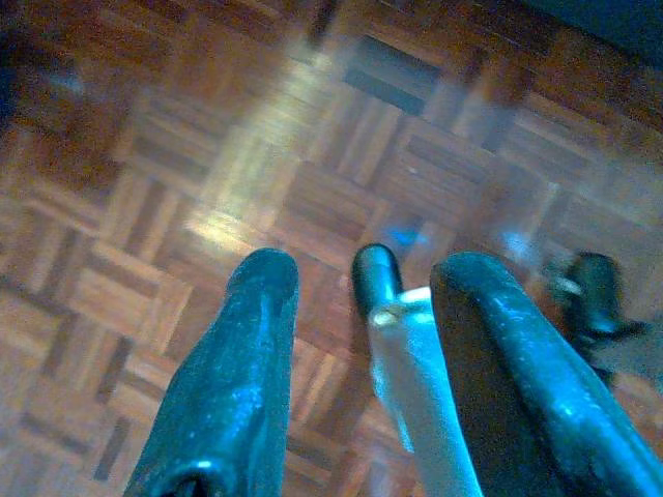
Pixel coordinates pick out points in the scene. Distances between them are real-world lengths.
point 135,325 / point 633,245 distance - 79 centimeters
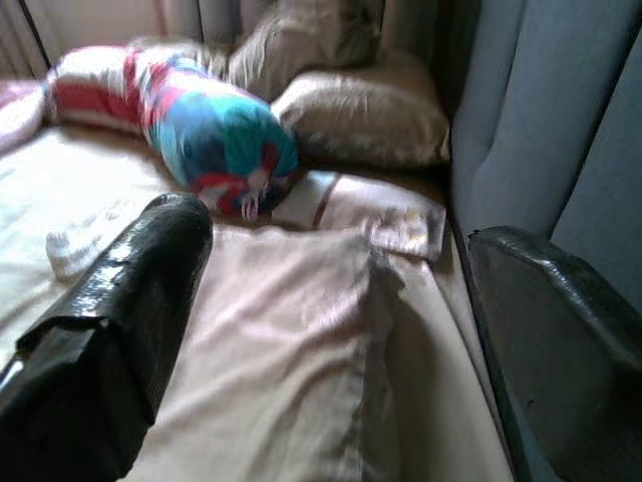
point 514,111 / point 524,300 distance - 49 centimeters
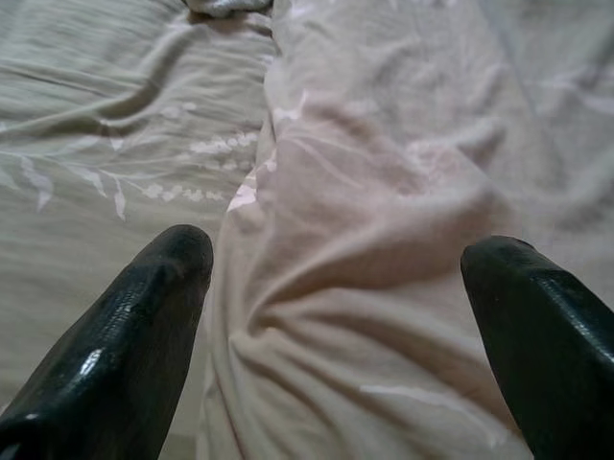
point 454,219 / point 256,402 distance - 15 centimeters
